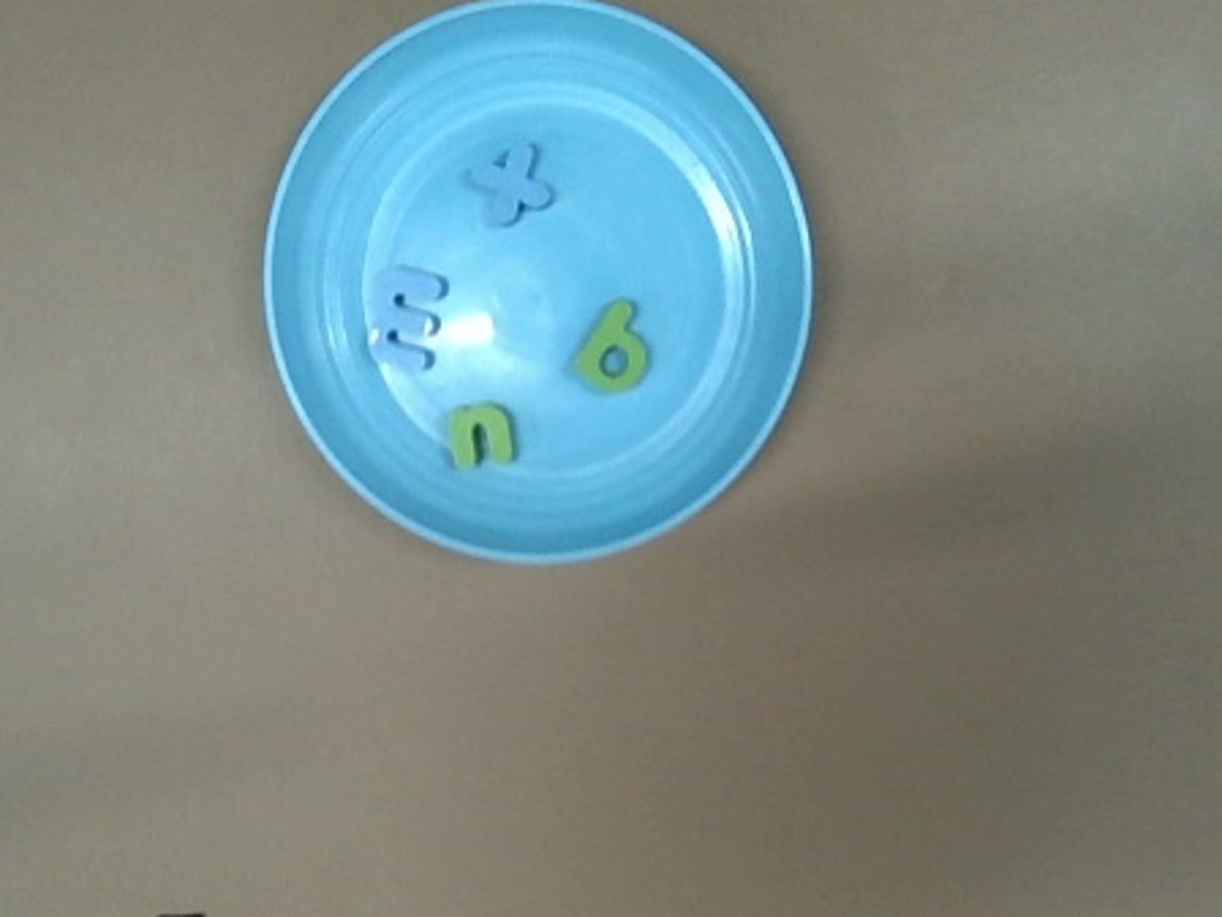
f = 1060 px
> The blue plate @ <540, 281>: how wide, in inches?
7.7 in.
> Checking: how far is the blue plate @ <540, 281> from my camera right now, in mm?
403 mm.
